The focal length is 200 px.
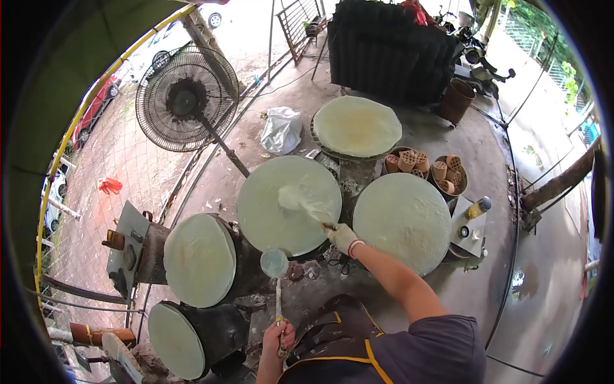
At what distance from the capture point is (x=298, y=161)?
0.771 metres

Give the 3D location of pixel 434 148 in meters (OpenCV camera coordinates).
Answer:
(1.290, -0.479, 1.679)

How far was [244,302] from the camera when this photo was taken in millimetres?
1298

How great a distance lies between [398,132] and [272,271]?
0.737 meters

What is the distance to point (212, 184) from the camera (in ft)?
5.745

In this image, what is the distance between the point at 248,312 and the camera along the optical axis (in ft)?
3.403

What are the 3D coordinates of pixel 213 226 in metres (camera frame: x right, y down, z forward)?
(-0.371, 0.123, 0.694)

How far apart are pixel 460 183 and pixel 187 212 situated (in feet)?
7.778

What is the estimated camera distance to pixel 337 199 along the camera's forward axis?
701 millimetres

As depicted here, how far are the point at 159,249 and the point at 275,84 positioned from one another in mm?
2309

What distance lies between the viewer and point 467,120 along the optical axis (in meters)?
1.794

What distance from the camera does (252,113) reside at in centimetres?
212.6

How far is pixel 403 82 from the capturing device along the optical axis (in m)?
1.543

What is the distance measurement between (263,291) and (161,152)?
8.774ft

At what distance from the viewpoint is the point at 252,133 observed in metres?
1.995

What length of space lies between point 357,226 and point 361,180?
494 millimetres

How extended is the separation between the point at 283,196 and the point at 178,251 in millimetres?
515

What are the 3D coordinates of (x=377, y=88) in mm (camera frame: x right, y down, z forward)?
(723, -1117, 1742)
